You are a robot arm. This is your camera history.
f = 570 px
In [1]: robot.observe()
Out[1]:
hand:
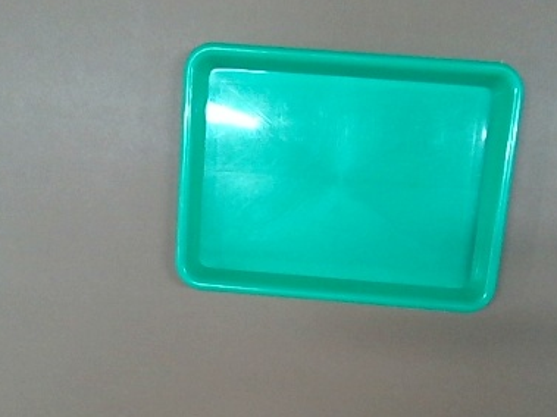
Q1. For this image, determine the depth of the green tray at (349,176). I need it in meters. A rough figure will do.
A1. About 0.61 metres.

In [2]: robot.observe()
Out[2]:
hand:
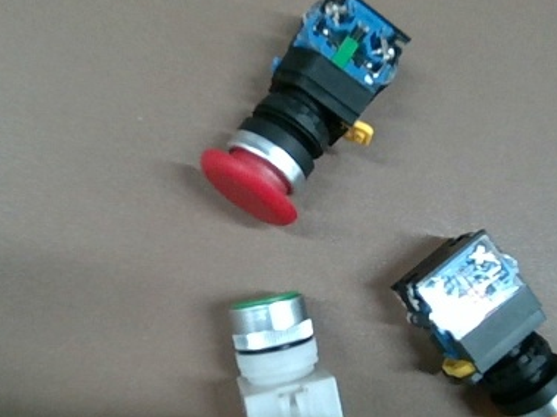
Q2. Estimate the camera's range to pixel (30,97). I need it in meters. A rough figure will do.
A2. About 0.21 metres.

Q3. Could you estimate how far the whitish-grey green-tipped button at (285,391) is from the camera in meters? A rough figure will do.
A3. About 0.17 metres.

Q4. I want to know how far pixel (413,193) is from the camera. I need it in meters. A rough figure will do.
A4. About 0.22 metres.

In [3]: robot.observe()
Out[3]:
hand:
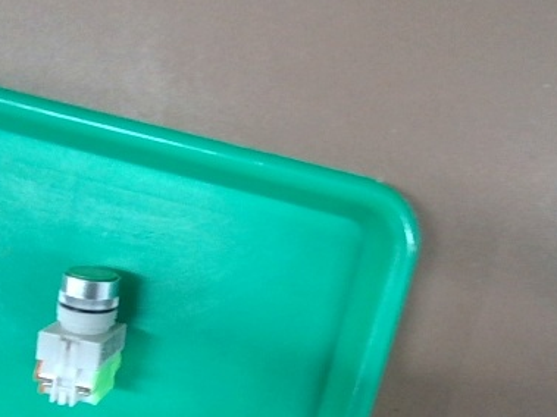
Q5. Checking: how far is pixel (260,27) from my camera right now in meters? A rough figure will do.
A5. About 0.28 metres.

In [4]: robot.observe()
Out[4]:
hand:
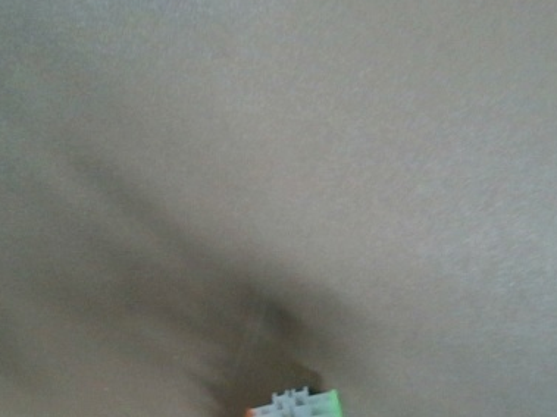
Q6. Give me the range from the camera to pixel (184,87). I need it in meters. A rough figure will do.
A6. About 0.17 metres.

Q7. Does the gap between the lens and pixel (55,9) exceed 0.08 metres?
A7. Yes.

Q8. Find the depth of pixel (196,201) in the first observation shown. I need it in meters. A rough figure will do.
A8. About 0.61 metres.

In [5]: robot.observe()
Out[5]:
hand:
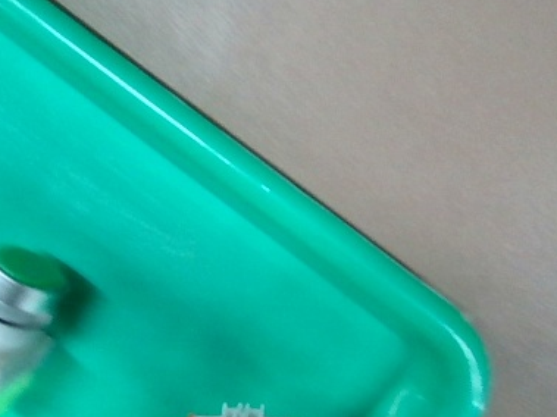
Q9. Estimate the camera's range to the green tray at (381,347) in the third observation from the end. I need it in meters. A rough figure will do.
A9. About 0.26 metres.

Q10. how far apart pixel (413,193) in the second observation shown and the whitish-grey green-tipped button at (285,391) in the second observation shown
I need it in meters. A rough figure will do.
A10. About 0.09 metres.

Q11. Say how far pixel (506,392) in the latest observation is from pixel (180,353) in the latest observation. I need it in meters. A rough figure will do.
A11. About 0.11 metres.

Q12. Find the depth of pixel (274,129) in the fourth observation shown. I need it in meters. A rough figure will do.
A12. About 0.17 metres.

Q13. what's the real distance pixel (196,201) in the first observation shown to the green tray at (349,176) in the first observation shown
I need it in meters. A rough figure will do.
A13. About 0.16 metres.

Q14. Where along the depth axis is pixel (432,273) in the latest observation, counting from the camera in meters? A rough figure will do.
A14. About 0.19 metres.

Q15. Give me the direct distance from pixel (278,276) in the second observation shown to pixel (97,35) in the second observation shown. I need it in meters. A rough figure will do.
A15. About 0.11 metres.

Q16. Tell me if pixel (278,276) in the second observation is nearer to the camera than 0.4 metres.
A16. Yes.

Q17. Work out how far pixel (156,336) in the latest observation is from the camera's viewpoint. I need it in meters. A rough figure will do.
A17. About 0.20 metres.

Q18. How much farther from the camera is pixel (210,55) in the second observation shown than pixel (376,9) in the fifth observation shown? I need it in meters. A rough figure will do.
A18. 0.03 metres.

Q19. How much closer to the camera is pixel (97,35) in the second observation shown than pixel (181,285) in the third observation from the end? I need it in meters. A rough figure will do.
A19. 0.07 metres.

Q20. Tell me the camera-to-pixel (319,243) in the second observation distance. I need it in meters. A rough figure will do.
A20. About 0.22 metres.

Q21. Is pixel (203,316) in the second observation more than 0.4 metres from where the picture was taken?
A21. No.

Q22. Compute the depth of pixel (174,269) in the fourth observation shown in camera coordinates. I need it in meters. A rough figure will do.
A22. About 0.18 metres.

